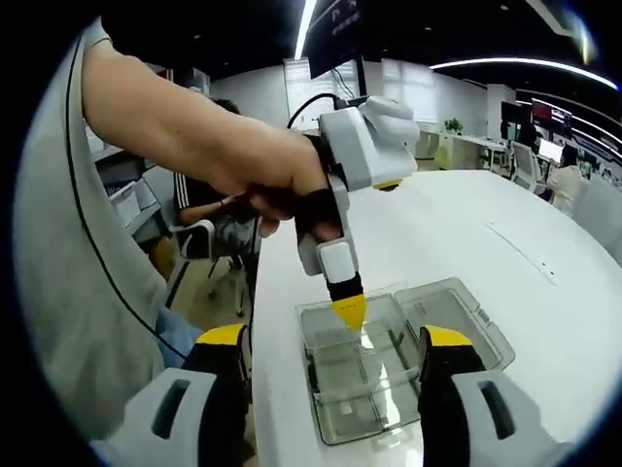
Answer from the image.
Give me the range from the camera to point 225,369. 0.06 m or so.
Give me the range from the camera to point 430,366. 0.07 m or so.
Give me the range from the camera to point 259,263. 0.40 m or so.
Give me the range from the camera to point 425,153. 4.02 m or so.
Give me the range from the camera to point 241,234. 0.92 m or so.
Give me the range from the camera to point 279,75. 2.96 m or so.
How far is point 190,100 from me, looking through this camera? Close to 0.10 m.
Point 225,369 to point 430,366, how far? Close to 0.08 m.
